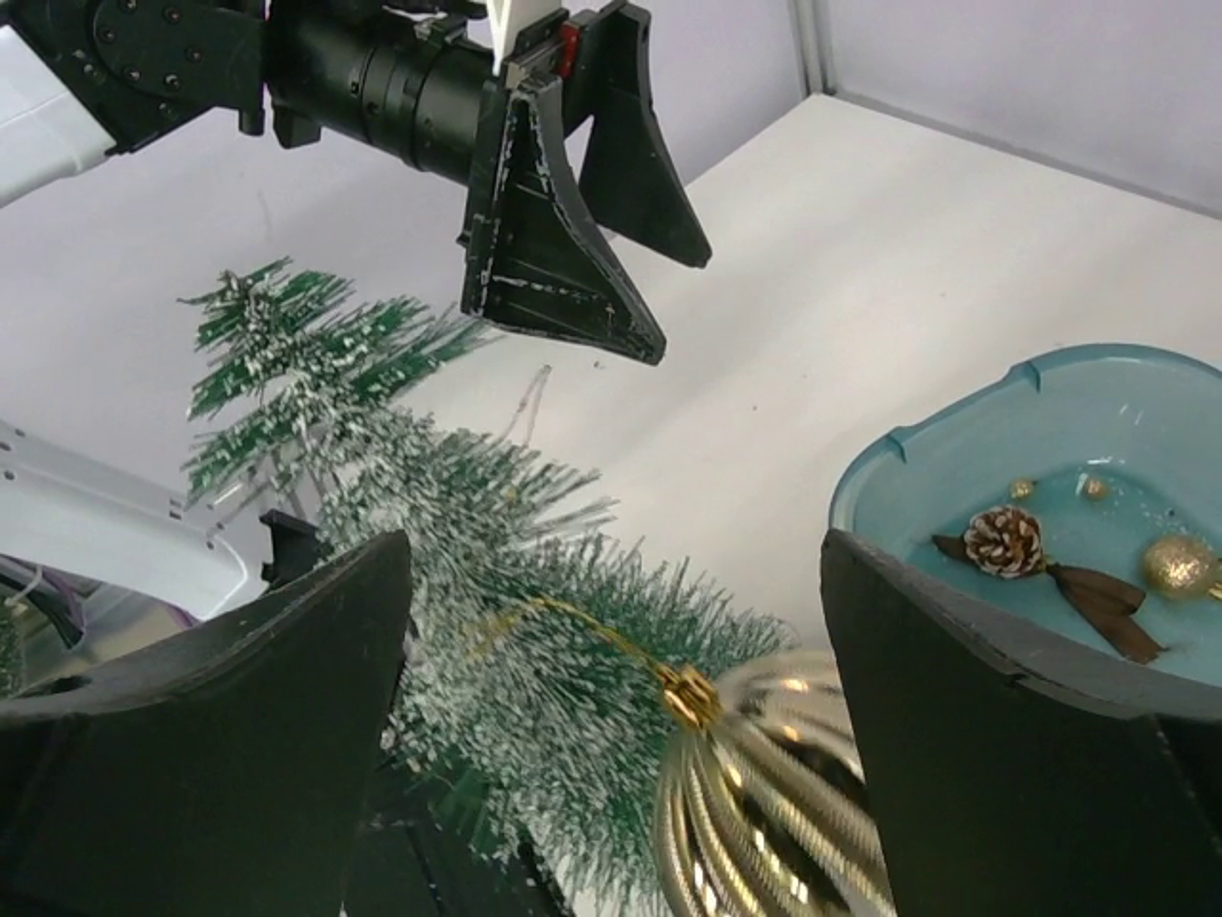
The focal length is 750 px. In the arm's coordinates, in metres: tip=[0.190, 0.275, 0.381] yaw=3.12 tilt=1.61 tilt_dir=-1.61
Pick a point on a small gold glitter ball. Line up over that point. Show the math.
Small gold glitter ball: at (1177, 564)
Spot straight below the gripper: (829, 902)
Error right in the image ≈ 0.230 m
Error up in the image ≈ 0.150 m
Image right, in the arm's axes = (cos(yaw), sin(yaw)) = (cos(3.12), sin(3.12)) = (-1.000, 0.022)
Image up, in the arm's axes = (-sin(yaw), cos(yaw)) = (-0.022, -1.000)
Move = error right × image right + error up × image up = 0.230 × (-1.000, 0.022) + 0.150 × (-0.022, -1.000) = (-0.233, -0.145) m
New position = tip + move = (0.190, 0.275) + (-0.233, -0.145) = (-0.043, 0.130) m
Distance to move = √((-0.233)² + (-0.145)²) = 0.274 m
Lined up to begin with (within 0.02 m)? 0.274 ≥ 0.02, so no
